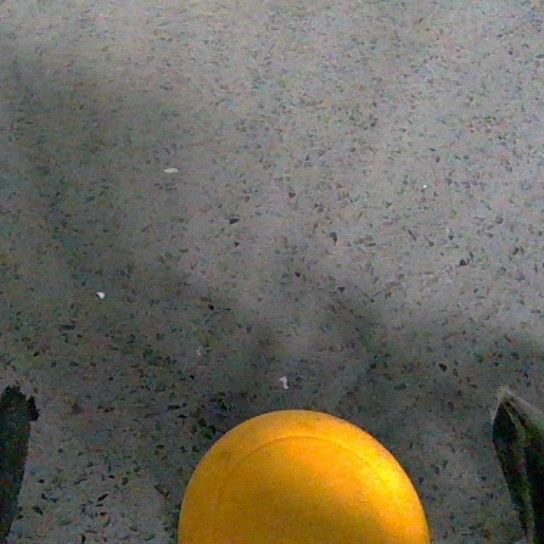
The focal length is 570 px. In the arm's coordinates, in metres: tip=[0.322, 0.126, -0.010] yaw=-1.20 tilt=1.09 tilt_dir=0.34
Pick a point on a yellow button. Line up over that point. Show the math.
Yellow button: at (306, 518)
Where the gripper would land: (254, 410)
Offset right in the image ≈ 0.005 m
Offset up in the image ≈ -0.020 m
Image right, in the arm's axes = (cos(yaw), sin(yaw)) = (cos(-1.20), sin(-1.20)) = (0.362, -0.932)
Image up, in the arm's axes = (-sin(yaw), cos(yaw)) = (0.932, 0.362)
Move = offset right × image right + offset up × image up = 0.005 × (0.362, -0.932) + (-0.020) × (0.932, 0.362) = (-0.017, -0.012) m
New position = tip + move = (0.322, 0.126) + (-0.017, -0.012) = (0.305, 0.114) m
Length of the move = √((-0.017)² + (-0.012)²) = 0.021 m
Already lined up (within 0.02 m)? 0.021 ≥ 0.02, so no
